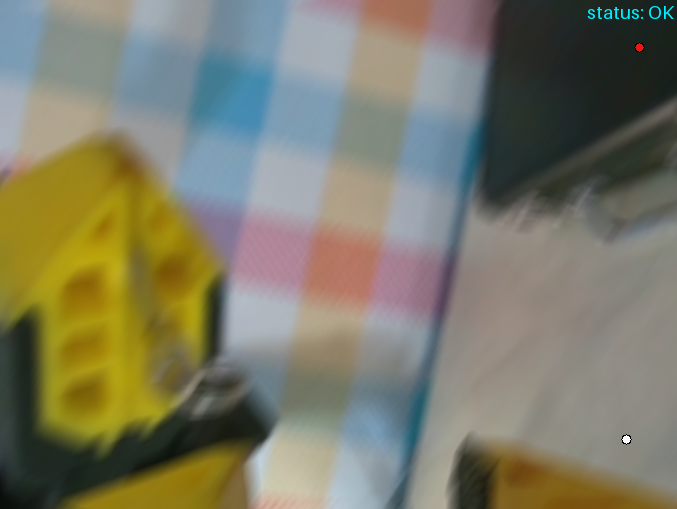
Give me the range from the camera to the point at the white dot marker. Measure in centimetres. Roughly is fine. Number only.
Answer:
34
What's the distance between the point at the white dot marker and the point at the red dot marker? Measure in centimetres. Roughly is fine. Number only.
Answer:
23
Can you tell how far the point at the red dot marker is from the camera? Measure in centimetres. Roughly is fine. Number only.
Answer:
31
